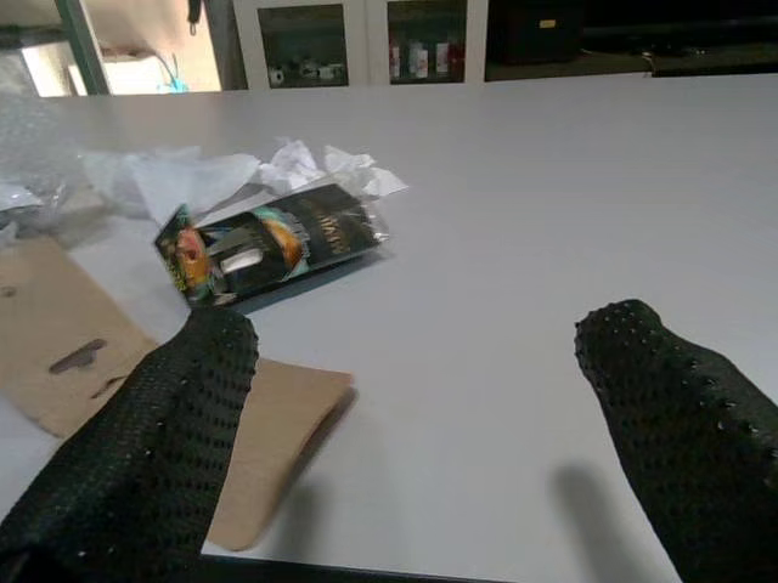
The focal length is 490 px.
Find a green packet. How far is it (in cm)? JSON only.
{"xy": [223, 261], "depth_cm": 20.4}
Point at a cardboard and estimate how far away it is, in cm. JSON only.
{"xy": [57, 312], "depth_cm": 18.6}
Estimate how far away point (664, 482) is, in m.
0.073
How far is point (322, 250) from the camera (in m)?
0.226
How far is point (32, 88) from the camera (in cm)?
26.1
